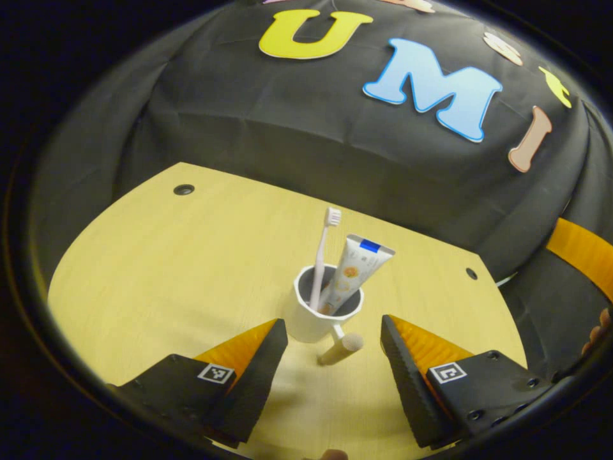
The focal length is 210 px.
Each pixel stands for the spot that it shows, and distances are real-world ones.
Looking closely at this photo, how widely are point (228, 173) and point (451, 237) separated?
0.86 meters

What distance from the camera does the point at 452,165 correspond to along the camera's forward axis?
0.48 metres

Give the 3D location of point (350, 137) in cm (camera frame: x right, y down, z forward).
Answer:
(11.8, -30.1, 52.0)

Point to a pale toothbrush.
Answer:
[320, 255]

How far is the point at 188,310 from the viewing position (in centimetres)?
25.9

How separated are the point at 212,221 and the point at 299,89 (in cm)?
46.5

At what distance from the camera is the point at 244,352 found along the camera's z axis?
0.09 metres

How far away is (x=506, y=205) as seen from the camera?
1.506 ft

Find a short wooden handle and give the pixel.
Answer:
(341, 349)

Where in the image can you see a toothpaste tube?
[354, 268]

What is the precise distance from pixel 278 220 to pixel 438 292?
1.508 feet

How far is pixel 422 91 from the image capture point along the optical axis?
0.37m

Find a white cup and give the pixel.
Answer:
[311,322]

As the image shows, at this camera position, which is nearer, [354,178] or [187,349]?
[187,349]

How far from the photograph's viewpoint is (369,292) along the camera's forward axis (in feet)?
1.27

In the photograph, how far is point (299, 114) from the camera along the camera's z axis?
0.50 meters

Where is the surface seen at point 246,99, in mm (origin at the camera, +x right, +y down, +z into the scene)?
(-202, -449, 490)

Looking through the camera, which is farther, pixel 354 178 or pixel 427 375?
pixel 354 178

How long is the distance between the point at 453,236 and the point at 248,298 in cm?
72.9

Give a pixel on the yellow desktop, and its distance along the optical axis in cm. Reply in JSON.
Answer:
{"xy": [183, 275], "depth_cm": 30.6}

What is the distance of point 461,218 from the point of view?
0.57m
